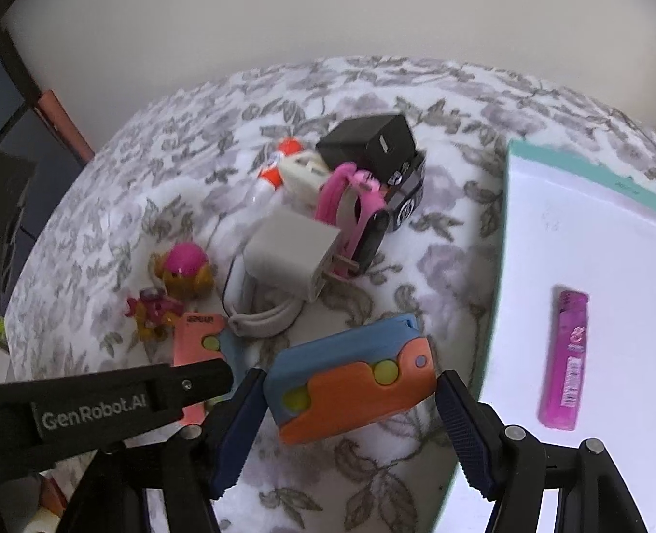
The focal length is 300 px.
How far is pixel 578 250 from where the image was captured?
0.487 feet

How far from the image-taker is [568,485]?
4.5 cm

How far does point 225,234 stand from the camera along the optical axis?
0.771 ft

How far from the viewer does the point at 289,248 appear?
155mm

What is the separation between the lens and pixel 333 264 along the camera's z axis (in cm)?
16.5

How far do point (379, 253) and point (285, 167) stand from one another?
0.319ft

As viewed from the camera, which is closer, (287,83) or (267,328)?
(267,328)

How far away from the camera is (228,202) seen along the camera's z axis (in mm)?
256

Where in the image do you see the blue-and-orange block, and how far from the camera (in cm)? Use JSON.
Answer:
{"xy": [352, 391], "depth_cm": 10.1}

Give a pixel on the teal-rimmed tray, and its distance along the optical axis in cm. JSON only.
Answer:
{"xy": [600, 224], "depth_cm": 15.2}

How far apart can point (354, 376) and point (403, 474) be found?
2.85 inches

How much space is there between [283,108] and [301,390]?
0.331 m

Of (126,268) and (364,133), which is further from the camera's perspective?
(126,268)

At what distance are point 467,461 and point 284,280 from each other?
11.7 centimetres

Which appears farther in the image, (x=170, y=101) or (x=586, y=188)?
(x=170, y=101)

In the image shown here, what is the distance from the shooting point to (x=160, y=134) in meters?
0.425

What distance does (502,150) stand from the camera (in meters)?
0.211

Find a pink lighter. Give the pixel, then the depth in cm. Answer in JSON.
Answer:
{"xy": [567, 360], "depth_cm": 11.2}

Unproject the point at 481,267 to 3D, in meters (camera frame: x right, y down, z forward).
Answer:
(0.094, -0.001, 0.166)

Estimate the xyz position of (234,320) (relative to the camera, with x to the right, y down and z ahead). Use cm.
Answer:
(-5.5, 3.1, 16.8)
